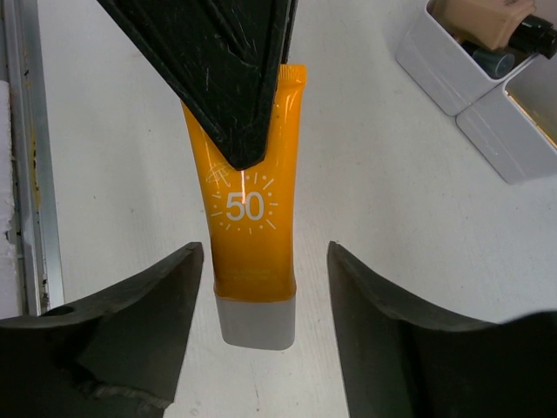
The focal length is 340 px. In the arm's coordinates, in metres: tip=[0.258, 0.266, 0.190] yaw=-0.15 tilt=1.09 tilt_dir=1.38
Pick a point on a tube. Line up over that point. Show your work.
Tube: at (251, 226)
Going straight down, the gripper lands at: (264, 252)
Error right in the image ~ -0.005 m
Error up in the image ~ 0.006 m
Image right, in the arm's axes = (cos(yaw), sin(yaw)) = (cos(-0.15), sin(-0.15)) = (0.989, -0.149)
Image up, in the arm's axes = (-sin(yaw), cos(yaw)) = (0.149, 0.989)
Move = error right * image right + error up * image up = -0.005 * (0.989, -0.149) + 0.006 * (0.149, 0.989) = (-0.004, 0.007) m
New position = tip + move = (0.258, 0.266) + (-0.004, 0.007) = (0.254, 0.273) m
Distance to move = sqrt((-0.004)**2 + 0.007**2) = 0.008 m
Lined up to begin with (within 0.02 m)? 0.008 < 0.02, so yes
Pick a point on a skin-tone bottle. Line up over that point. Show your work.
Skin-tone bottle: at (487, 22)
Going straight down, the gripper lands at: (264, 252)
Error right in the image ~ 0.176 m
Error up in the image ~ 0.188 m
Image right, in the arm's axes = (cos(yaw), sin(yaw)) = (cos(-0.15), sin(-0.15)) = (0.989, -0.149)
Image up, in the arm's axes = (-sin(yaw), cos(yaw)) = (0.149, 0.989)
Move = error right * image right + error up * image up = 0.176 * (0.989, -0.149) + 0.188 * (0.149, 0.989) = (0.202, 0.160) m
New position = tip + move = (0.258, 0.266) + (0.202, 0.160) = (0.460, 0.426) m
Distance to move = sqrt(0.202**2 + 0.160**2) = 0.258 m
Lined up to begin with (within 0.02 m)? 0.258 >= 0.02, so no
